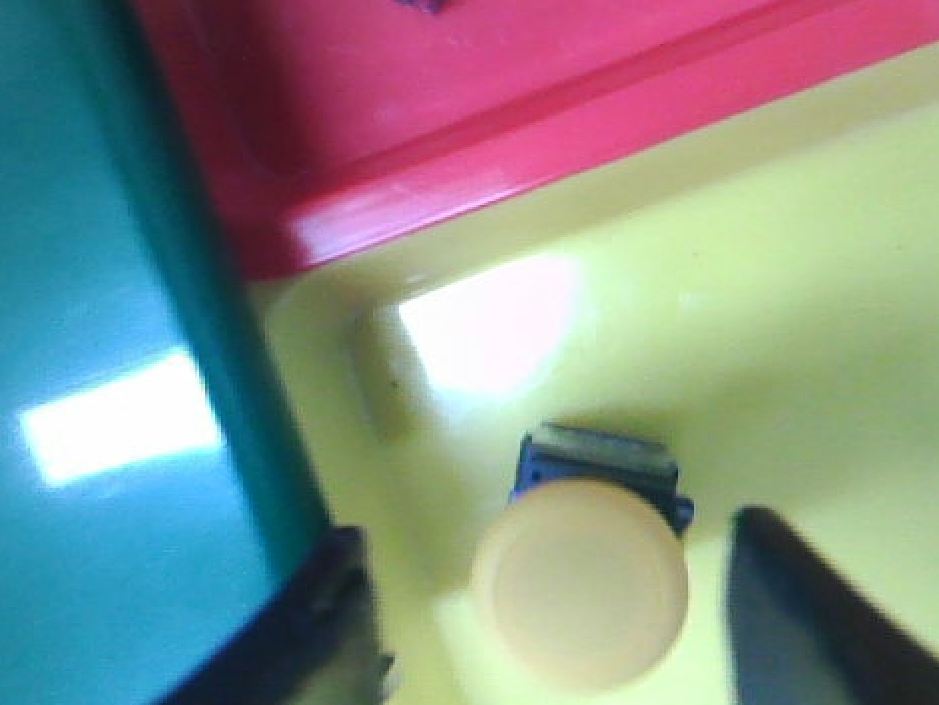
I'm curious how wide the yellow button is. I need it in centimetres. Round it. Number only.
4
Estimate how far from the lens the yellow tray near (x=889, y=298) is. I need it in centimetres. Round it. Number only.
24
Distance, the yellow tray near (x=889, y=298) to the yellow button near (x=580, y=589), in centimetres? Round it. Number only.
11
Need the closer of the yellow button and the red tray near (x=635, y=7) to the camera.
yellow button
